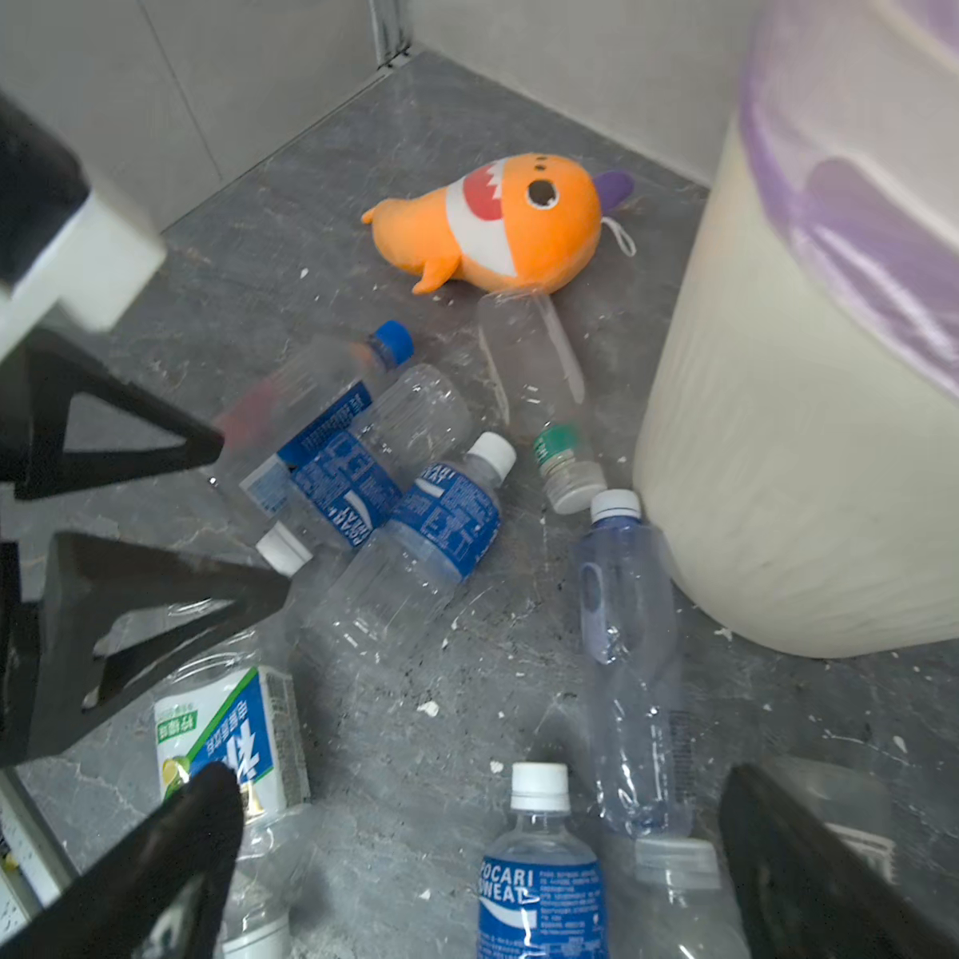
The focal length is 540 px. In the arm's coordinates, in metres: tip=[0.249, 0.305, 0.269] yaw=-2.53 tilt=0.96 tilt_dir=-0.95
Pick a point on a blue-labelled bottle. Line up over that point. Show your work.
Blue-labelled bottle: pixel (541, 898)
Where the gripper would land: (487, 787)
Gap right in the picture ≈ 0.025 m
Gap up in the picture ≈ -0.042 m
Picture right, in the arm's axes = (cos(yaw), sin(yaw)) = (cos(-2.53), sin(-2.53)) = (-0.819, -0.574)
Picture up, in the arm's axes = (-sin(yaw), cos(yaw)) = (0.574, -0.819)
Move = gap right × picture right + gap up × picture up = 0.025 × (-0.819, -0.574) + (-0.042) × (0.574, -0.819) = (-0.045, 0.020) m
New position = tip + move = (0.249, 0.305) + (-0.045, 0.020) = (0.204, 0.325) m
Distance to move = √((-0.045)² + 0.020²) = 0.049 m
Lined up to begin with (within 0.02 m)? 0.049 ≥ 0.02, so no
